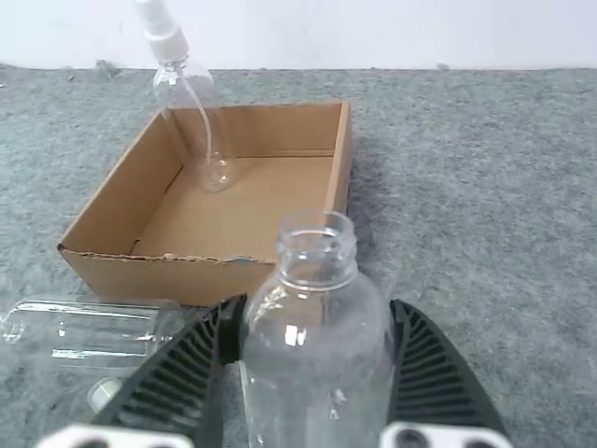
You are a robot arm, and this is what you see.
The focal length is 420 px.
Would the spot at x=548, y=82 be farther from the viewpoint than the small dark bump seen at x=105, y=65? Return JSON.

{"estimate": false}

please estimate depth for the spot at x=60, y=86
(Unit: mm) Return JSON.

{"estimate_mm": 522}

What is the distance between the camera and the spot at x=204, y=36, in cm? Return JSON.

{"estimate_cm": 47.0}

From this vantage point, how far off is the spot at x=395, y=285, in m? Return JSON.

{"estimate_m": 0.252}

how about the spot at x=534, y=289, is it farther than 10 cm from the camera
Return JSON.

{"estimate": true}

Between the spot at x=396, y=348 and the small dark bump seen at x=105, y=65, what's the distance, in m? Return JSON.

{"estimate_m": 0.552}

